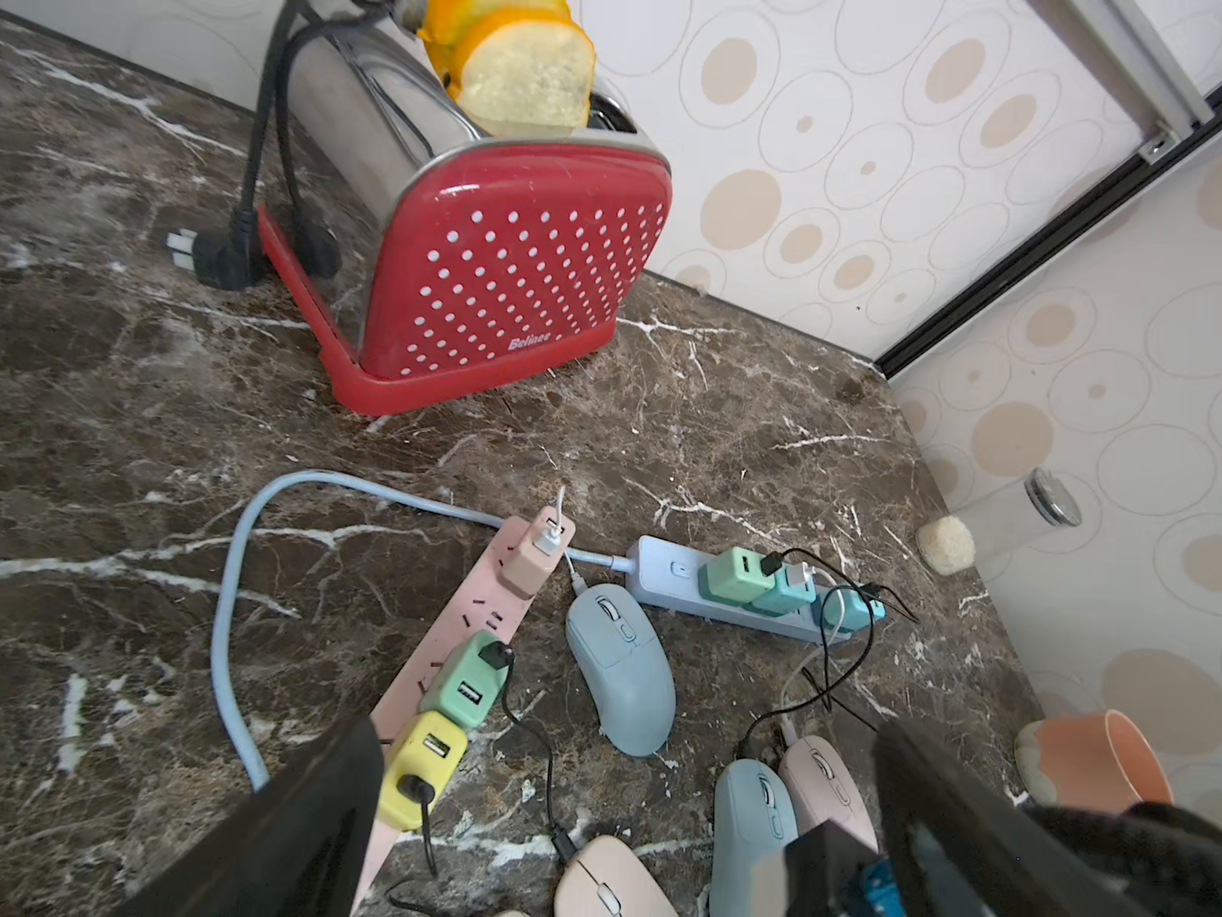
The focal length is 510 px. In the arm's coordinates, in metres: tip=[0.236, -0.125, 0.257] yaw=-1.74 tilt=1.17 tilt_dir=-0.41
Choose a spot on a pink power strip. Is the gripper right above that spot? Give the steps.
Pink power strip: at (482, 606)
Where the gripper would land: (414, 816)
Error right in the picture: about 0.025 m
Error up in the picture: about 0.107 m
Picture right, in the arm's axes = (cos(yaw), sin(yaw)) = (cos(-1.74), sin(-1.74)) = (-0.168, -0.986)
Picture up, in the arm's axes = (-sin(yaw), cos(yaw)) = (0.986, -0.168)
Move = error right * picture right + error up * picture up = 0.025 * (-0.168, -0.986) + 0.107 * (0.986, -0.168) = (0.101, -0.043) m
Goal = tip + move = (0.236, -0.125) + (0.101, -0.043) = (0.337, -0.168) m
Distance to move = sqrt(0.101^2 + (-0.043)^2) = 0.110 m
Lined up (within 0.02 m)? 0.110 >= 0.02, so no
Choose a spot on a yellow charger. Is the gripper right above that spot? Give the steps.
Yellow charger: at (425, 753)
Where the gripper would land: (414, 816)
Error right in the picture: about -0.001 m
Error up in the picture: about 0.022 m
Picture right, in the arm's axes = (cos(yaw), sin(yaw)) = (cos(-1.74), sin(-1.74)) = (-0.168, -0.986)
Picture up, in the arm's axes = (-sin(yaw), cos(yaw)) = (0.986, -0.168)
Move = error right * picture right + error up * picture up = -0.001 * (-0.168, -0.986) + 0.022 * (0.986, -0.168) = (0.022, -0.003) m
Goal = tip + move = (0.236, -0.125) + (0.022, -0.003) = (0.258, -0.128) m
Distance to move = sqrt(0.022^2 + (-0.003)^2) = 0.022 m
Lined up (within 0.02 m)? 0.022 >= 0.02, so no
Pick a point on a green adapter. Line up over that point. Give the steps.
Green adapter: at (467, 685)
Where the gripper would land: (414, 816)
Error right in the picture: about 0.013 m
Error up in the picture: about 0.051 m
Picture right, in the arm's axes = (cos(yaw), sin(yaw)) = (cos(-1.74), sin(-1.74)) = (-0.168, -0.986)
Picture up, in the arm's axes = (-sin(yaw), cos(yaw)) = (0.986, -0.168)
Move = error right * picture right + error up * picture up = 0.013 * (-0.168, -0.986) + 0.051 * (0.986, -0.168) = (0.048, -0.021) m
Goal = tip + move = (0.236, -0.125) + (0.048, -0.021) = (0.284, -0.146) m
Distance to move = sqrt(0.048^2 + (-0.021)^2) = 0.052 m
Lined up before the move (within 0.02 m)? 0.052 >= 0.02, so no
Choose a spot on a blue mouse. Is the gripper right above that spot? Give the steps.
Blue mouse: at (609, 632)
Where the gripper would land: (414, 816)
Error right in the picture: about 0.114 m
Error up in the picture: about 0.105 m
Picture right, in the arm's axes = (cos(yaw), sin(yaw)) = (cos(-1.74), sin(-1.74)) = (-0.168, -0.986)
Picture up, in the arm's axes = (-sin(yaw), cos(yaw)) = (0.986, -0.168)
Move = error right * picture right + error up * picture up = 0.114 * (-0.168, -0.986) + 0.105 * (0.986, -0.168) = (0.084, -0.130) m
Goal = tip + move = (0.236, -0.125) + (0.084, -0.130) = (0.320, -0.255) m
Distance to move = sqrt(0.084^2 + (-0.130)^2) = 0.155 m
Lined up (within 0.02 m)? 0.155 >= 0.02, so no
